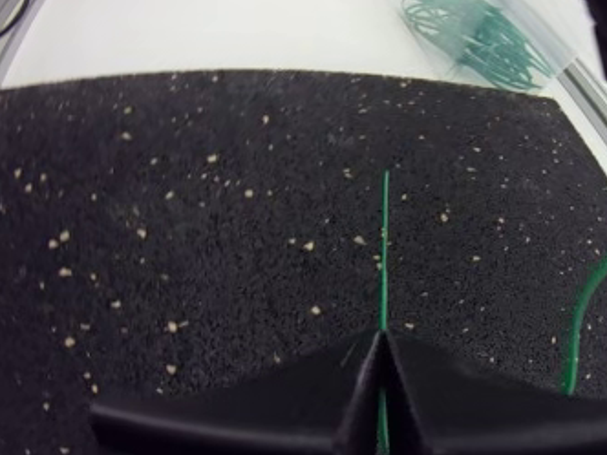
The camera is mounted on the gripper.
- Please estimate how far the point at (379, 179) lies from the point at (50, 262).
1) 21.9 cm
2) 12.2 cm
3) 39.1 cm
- 1)
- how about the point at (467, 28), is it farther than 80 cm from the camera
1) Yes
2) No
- 2)
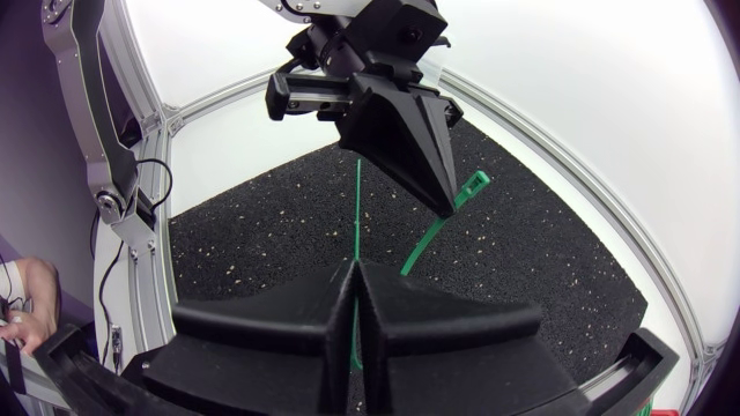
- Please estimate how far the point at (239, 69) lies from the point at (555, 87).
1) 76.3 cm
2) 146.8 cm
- 1)
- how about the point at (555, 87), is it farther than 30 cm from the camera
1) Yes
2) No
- 1)
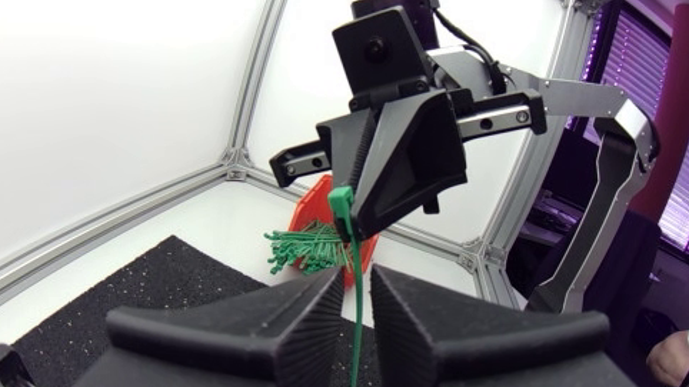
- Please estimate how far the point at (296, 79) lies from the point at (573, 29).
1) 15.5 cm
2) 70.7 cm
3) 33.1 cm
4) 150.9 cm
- 2)
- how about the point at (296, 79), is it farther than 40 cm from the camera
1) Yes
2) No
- 1)
